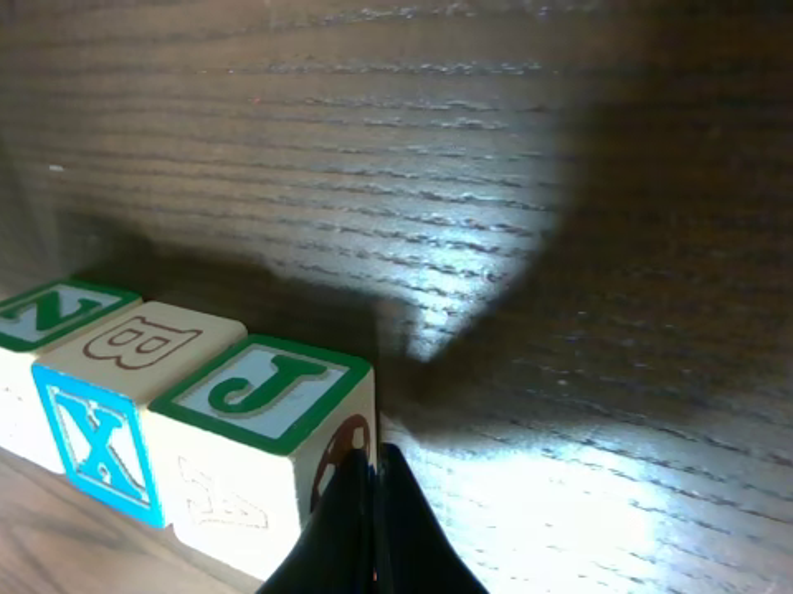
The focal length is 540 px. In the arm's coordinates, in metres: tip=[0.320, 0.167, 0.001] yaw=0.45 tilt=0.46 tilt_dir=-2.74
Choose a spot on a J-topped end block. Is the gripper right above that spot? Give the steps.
J-topped end block: pixel (251, 433)
Going straight down, the gripper lands at: (392, 445)
Gap right in the picture ≈ -0.013 m
Gap up in the picture ≈ 0.017 m
Picture right, in the arm's axes = (cos(yaw), sin(yaw)) = (cos(0.45), sin(0.45)) = (0.900, 0.435)
Picture up, in the arm's axes = (-sin(yaw), cos(yaw)) = (-0.435, 0.900)
Move = gap right × picture right + gap up × picture up = -0.013 × (0.900, 0.435) + 0.017 × (-0.435, 0.900) = (-0.019, 0.010) m
Target = tip + move = (0.320, 0.167) + (-0.019, 0.010) = (0.301, 0.177) m
Distance to move = √((-0.019)² + 0.010²) = 0.021 m
Lined up (within 0.02 m)? 0.021 ≥ 0.02, so no
